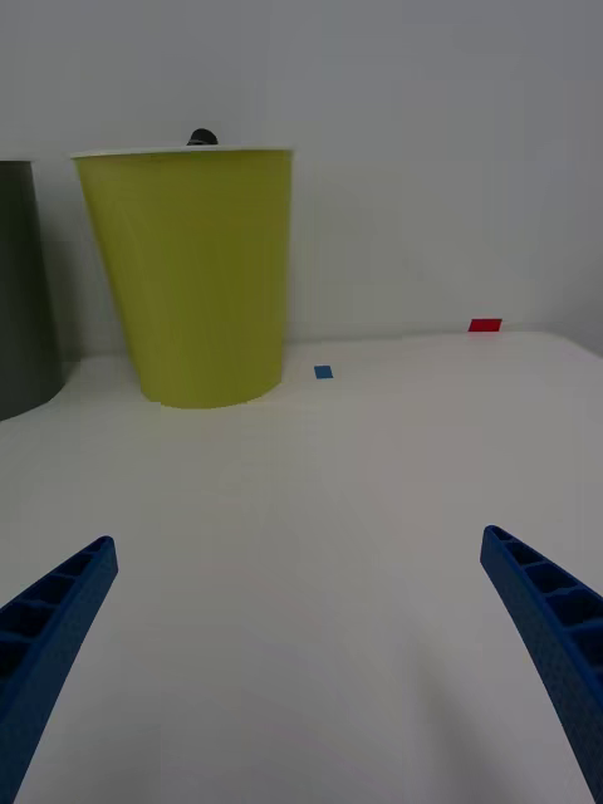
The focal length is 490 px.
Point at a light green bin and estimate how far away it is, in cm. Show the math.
Location: (197, 266)
Edges: (182, 148), (197, 408)
Size in the image = sqrt((197 - 182)^2 + (408 - 148)^2) = 260 px
Real size ≈ 22.9 cm
Distance = focal length * real size / size in the image = 490 * 22.9 / 260 = 43.2 cm
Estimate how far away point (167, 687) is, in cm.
22.5
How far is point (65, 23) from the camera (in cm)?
47.7
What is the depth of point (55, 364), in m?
0.53
